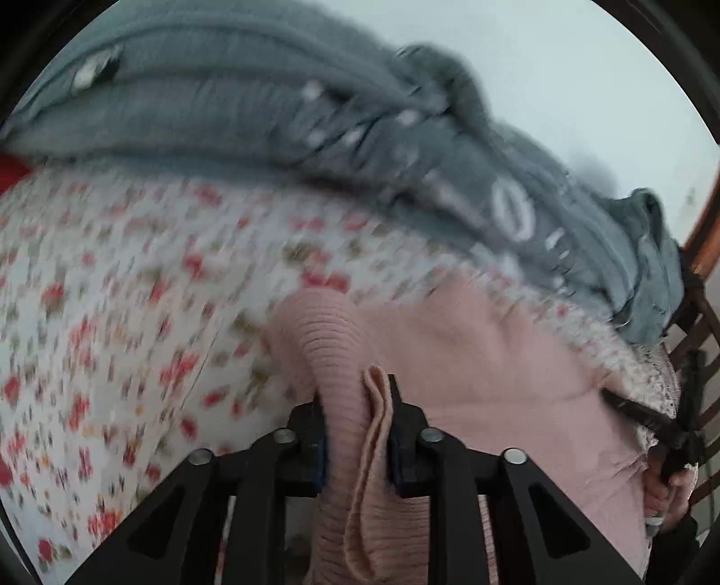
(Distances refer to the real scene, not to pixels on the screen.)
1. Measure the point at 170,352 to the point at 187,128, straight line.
around 22.7 cm
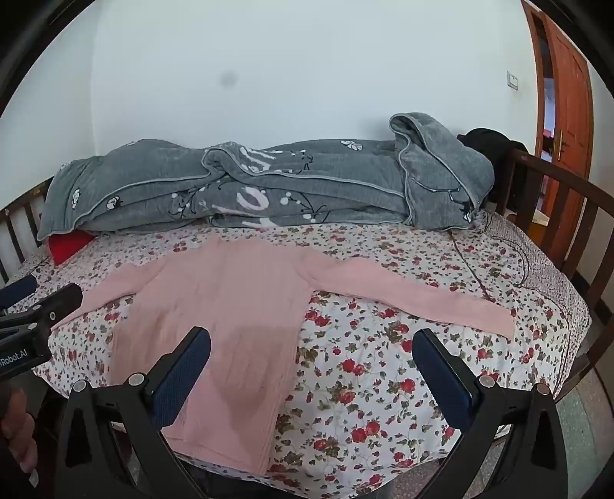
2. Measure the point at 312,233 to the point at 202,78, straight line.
around 82.7 cm
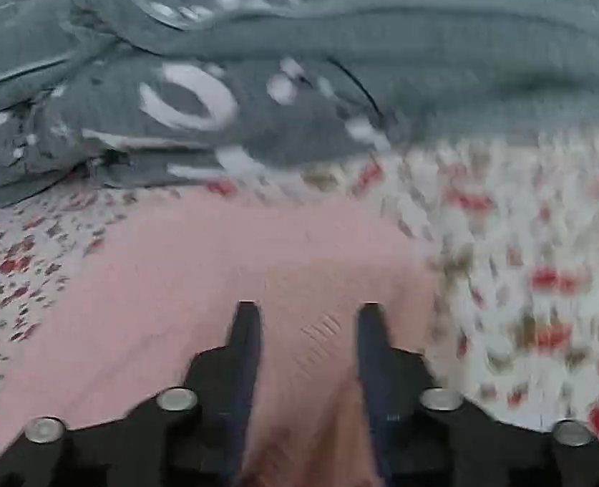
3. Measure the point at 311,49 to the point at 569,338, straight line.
around 30.5 cm
